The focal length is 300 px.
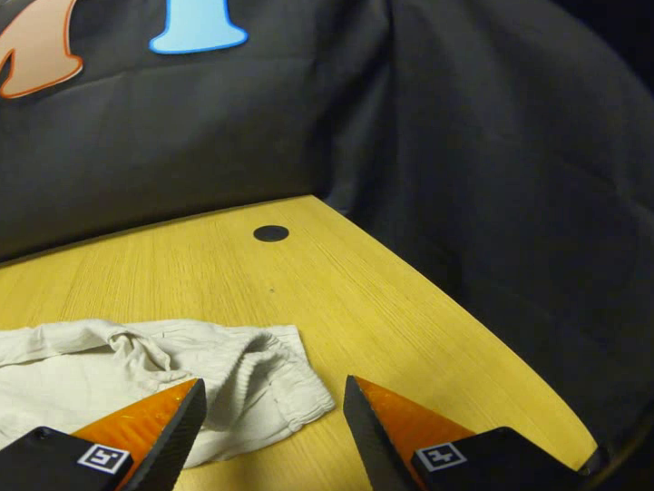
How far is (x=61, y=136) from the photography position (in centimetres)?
27.0

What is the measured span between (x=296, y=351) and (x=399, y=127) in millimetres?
657

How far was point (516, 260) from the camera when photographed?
49.8 cm

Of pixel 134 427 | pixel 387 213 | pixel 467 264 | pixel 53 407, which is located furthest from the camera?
pixel 387 213

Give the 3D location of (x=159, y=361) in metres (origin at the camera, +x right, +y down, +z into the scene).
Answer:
(-0.108, 0.087, 0.152)

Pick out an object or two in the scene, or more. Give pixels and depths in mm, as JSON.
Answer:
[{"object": "trousers", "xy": [92, 377], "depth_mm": 148}, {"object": "worktop", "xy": [400, 330], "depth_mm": 261}]

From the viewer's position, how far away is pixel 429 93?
0.574 metres

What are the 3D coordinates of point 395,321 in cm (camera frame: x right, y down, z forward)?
(6.9, 8.3, 27.3)

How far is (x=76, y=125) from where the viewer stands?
0.913 ft

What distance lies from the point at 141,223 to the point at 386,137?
59.0 cm

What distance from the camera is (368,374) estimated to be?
0.211 meters

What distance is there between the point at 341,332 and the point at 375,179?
1.695 ft

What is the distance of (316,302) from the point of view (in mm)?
292

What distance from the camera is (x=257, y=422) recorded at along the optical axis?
5.82 inches

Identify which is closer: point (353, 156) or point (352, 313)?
point (352, 313)

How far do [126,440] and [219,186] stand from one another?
0.483 m

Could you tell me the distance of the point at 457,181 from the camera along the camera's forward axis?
0.591 m

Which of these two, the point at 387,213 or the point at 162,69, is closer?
the point at 162,69
